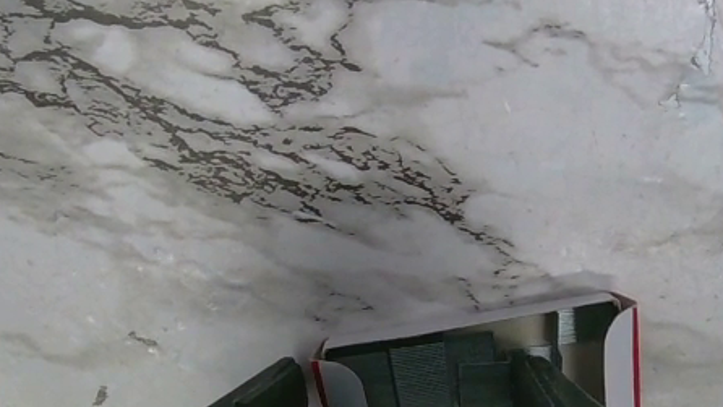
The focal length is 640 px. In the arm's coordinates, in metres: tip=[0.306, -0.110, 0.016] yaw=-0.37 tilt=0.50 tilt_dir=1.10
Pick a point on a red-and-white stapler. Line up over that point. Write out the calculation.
Red-and-white stapler: pixel (472, 380)
Spot straight below the gripper: (408, 369)
Gap right in the image ≈ 0.015 m
Gap up in the image ≈ -0.003 m
Image right, in the arm's axes = (cos(yaw), sin(yaw)) = (cos(-0.37), sin(-0.37)) = (0.932, -0.362)
Image up, in the arm's axes = (-sin(yaw), cos(yaw)) = (0.362, 0.932)
Move = gap right × image right + gap up × image up = 0.015 × (0.932, -0.362) + (-0.003) × (0.362, 0.932) = (0.013, -0.008) m
Target = tip + move = (0.306, -0.110) + (0.013, -0.008) = (0.319, -0.118) m
Distance to move = √(0.013² + (-0.008)²) = 0.015 m
Already lined up (within 0.02 m)? 0.015 < 0.02, so yes
